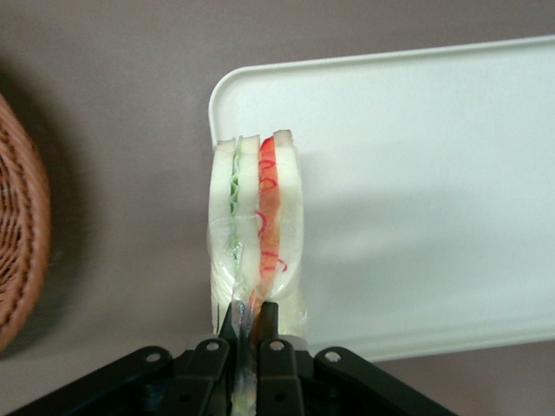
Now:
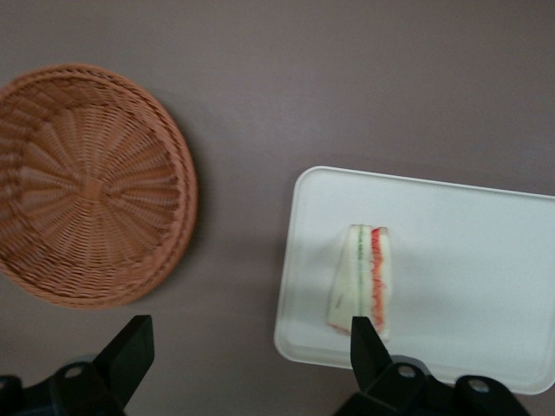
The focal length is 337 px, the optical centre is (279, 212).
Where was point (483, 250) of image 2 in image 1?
[512, 138]
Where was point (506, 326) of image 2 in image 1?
out of view
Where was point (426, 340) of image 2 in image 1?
[457, 289]
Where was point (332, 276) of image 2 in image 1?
[304, 235]
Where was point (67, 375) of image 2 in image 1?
on the gripper
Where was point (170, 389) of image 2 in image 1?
out of view
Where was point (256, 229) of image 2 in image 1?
[171, 195]
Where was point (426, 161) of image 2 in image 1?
[401, 22]
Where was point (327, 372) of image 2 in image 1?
hidden
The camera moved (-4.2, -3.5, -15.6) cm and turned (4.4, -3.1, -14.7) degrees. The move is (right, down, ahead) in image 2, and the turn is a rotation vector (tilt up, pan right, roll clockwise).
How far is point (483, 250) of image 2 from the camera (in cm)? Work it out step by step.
Match in image 1: (512, 138)
Lens distortion: small
Without the rotation = (512, 138) rotated by (-4.4, 3.1, 14.7) degrees = (546, 228)
Disparity in x = 546 - 483 = 63 px
Pixels from centre = 546 - 279 = 267 px
Depth = (focal length * move right - pixels from centre * move ahead) / disparity = (337 * (-4.2) - 267 * (-15.6)) / 63 = (-1415.4 - (-4165.2)) / 63 = 2749.8 / 63 = 43.6 cm
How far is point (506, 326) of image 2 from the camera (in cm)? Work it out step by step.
Match in image 1: out of view, so can't triangulate
Depth ≈ 44.5 cm
